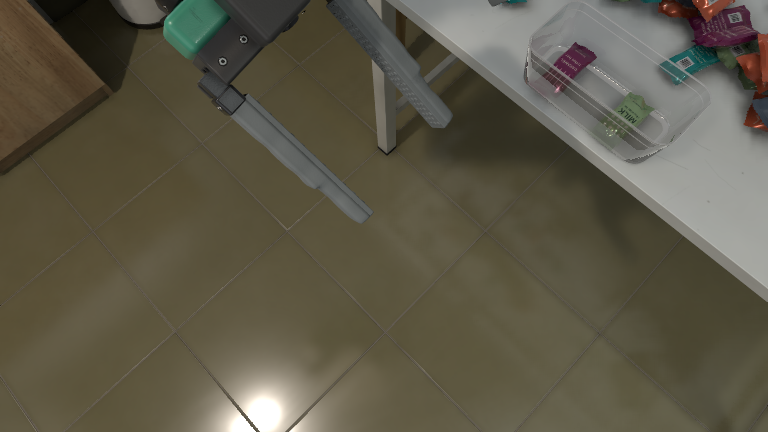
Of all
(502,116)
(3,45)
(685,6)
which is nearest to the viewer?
(685,6)

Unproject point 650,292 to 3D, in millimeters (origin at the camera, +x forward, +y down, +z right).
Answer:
(1358, 208, 725)

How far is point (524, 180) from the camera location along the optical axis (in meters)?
1.476

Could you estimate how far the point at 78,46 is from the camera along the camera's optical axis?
167.5 centimetres

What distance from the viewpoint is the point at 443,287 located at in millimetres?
1375

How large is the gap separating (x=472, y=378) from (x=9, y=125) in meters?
1.452

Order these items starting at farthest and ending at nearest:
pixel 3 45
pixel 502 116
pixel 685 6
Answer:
pixel 502 116
pixel 3 45
pixel 685 6

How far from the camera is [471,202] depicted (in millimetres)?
1456

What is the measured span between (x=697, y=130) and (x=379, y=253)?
0.881 m

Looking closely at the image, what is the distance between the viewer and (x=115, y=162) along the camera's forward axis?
152.7cm

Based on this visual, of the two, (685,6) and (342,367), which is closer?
(685,6)

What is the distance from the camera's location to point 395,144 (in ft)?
4.912

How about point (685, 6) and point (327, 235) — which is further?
point (327, 235)

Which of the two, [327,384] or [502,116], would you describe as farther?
[502,116]

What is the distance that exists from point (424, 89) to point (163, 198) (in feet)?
4.473

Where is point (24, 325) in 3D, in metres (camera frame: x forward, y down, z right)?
(1.368, 0.300, -0.986)

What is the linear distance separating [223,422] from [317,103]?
37.64 inches

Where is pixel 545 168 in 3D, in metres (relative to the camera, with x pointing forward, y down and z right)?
(1.487, -0.142, 0.481)

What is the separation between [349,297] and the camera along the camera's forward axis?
1.372 metres

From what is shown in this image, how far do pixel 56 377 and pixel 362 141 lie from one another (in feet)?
3.467

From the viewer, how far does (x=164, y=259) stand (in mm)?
1421

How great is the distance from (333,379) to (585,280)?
0.734 meters

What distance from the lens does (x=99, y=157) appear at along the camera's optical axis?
153.4 cm
